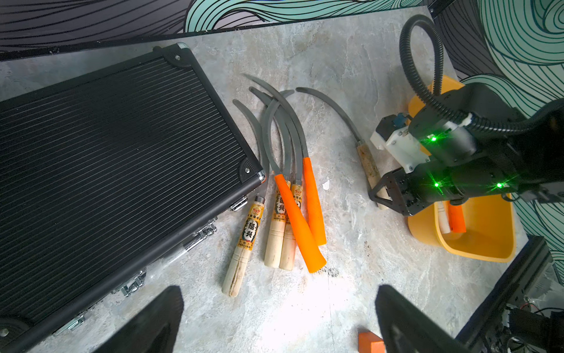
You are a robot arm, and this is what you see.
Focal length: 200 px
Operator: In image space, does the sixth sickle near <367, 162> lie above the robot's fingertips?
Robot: yes
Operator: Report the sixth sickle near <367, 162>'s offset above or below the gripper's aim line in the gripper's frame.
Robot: down by 2.5 in
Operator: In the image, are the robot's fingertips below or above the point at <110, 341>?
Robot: above
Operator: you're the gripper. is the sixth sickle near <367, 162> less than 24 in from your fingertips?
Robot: yes
